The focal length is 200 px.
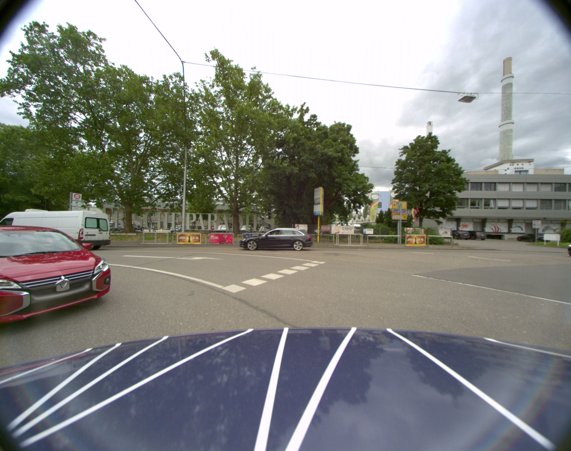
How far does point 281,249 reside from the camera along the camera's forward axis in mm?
12317

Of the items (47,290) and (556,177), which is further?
(556,177)

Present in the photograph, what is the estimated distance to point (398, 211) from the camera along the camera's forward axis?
18994 millimetres

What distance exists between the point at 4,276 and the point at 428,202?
27428 mm

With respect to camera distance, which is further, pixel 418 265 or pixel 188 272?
pixel 418 265

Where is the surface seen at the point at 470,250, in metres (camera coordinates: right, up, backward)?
(14.93, -1.86, -16.30)

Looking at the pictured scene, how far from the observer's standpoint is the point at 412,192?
2079 cm

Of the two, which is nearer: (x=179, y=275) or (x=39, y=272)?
(x=39, y=272)

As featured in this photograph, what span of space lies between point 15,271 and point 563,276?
1472 centimetres

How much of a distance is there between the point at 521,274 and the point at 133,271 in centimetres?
1361

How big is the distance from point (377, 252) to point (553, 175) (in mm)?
51566

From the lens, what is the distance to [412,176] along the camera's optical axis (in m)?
20.2

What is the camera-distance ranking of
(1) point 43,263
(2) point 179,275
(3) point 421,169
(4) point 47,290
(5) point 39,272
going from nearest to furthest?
(4) point 47,290
(5) point 39,272
(1) point 43,263
(2) point 179,275
(3) point 421,169

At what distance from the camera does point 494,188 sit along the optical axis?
39.0 m

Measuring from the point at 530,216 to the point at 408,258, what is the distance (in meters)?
48.4

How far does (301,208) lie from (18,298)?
18149 mm

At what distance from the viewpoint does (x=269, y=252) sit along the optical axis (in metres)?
12.3

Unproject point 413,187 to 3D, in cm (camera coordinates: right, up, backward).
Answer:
(1371, 435, -2163)

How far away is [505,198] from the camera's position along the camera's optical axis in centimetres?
3841

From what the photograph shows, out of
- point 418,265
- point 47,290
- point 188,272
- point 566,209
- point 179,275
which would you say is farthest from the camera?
point 566,209

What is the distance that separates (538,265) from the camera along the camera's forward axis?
9288 millimetres

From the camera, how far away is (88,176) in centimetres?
1771

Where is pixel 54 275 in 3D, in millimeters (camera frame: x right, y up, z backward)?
(-3798, -772, -3277)
